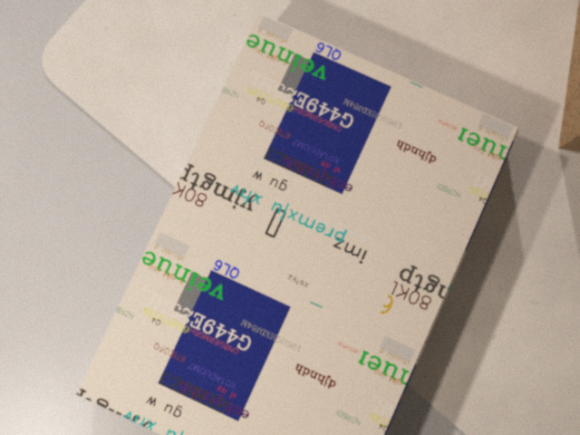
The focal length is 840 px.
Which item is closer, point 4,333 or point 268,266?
point 268,266

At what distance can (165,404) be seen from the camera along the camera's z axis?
38.6 centimetres

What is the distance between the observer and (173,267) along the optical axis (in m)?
0.39

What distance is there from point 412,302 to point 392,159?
6.8cm

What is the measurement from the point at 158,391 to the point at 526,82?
0.24 meters

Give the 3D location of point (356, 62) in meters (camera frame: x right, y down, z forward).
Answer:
(0.032, -0.074, 0.405)

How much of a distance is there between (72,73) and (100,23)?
0.03m

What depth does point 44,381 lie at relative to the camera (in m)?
0.42

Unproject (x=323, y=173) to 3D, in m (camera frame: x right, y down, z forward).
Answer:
(0.016, -0.021, 0.398)

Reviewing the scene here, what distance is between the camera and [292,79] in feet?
1.32

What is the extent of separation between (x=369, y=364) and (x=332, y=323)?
2.6 cm

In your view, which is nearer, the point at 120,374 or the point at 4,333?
the point at 120,374

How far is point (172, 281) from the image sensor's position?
0.39 m

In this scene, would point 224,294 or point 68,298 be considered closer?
point 224,294

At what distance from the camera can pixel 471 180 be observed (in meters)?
0.40

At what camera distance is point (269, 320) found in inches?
15.38

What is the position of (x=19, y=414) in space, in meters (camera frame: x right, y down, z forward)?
(-0.134, 0.097, 0.415)

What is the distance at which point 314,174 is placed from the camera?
1.307 feet

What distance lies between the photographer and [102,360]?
389mm

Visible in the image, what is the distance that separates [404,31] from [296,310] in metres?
0.16

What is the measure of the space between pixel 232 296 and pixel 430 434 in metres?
0.12
